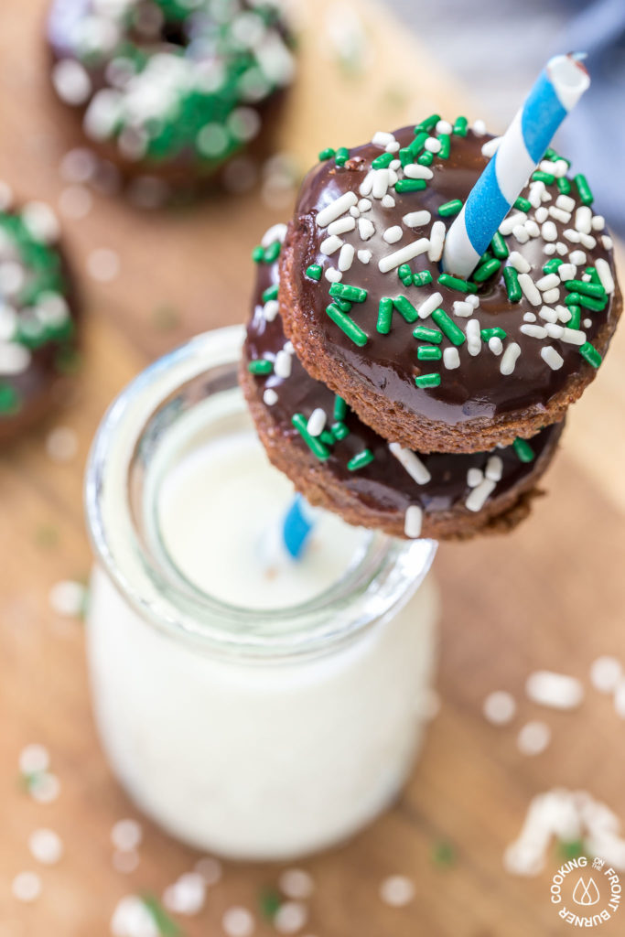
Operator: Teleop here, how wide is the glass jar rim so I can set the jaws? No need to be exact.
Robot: 6 centimetres
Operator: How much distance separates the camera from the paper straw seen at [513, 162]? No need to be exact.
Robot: 23 centimetres
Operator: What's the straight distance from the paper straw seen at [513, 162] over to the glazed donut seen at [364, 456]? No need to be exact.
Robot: 6 centimetres
